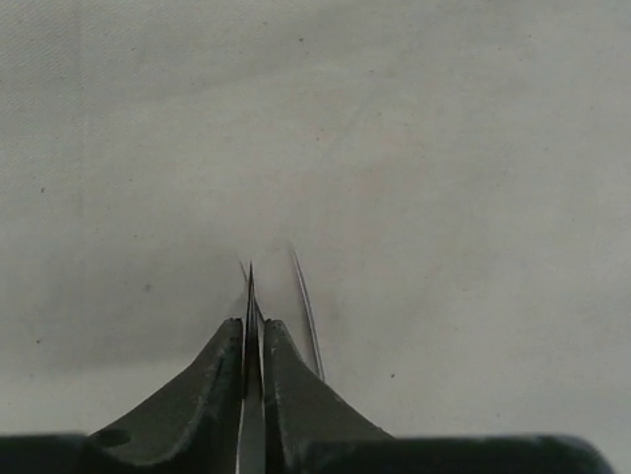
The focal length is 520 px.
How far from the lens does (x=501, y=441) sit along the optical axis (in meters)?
0.035

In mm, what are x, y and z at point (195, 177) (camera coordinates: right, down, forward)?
(-32, -16, 139)

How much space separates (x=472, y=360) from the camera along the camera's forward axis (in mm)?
188

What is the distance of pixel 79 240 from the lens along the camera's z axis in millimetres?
139

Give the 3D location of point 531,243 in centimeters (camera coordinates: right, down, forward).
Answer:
(7.0, 0.2, 17.2)

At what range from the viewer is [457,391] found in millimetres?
192

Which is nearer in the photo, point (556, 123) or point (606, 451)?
point (556, 123)

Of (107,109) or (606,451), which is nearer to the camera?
(107,109)

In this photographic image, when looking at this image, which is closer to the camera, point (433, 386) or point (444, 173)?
point (444, 173)

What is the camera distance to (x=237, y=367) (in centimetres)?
12.2

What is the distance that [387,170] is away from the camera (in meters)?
0.151

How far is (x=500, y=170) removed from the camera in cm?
15.9

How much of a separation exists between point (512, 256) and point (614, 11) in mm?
75

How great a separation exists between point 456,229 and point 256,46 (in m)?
0.081

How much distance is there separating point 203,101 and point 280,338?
0.063 m

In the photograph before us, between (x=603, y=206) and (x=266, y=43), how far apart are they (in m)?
0.120

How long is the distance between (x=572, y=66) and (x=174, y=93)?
110 millimetres

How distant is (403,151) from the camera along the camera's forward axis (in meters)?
0.149

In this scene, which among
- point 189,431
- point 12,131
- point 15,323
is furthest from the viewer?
point 15,323

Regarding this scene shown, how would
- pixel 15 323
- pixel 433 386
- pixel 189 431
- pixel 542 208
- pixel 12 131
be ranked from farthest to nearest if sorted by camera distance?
pixel 433 386
pixel 542 208
pixel 15 323
pixel 12 131
pixel 189 431

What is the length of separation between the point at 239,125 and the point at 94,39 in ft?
0.132

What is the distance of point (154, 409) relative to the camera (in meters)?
0.085

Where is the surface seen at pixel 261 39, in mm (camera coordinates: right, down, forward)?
(-13, -49, 129)
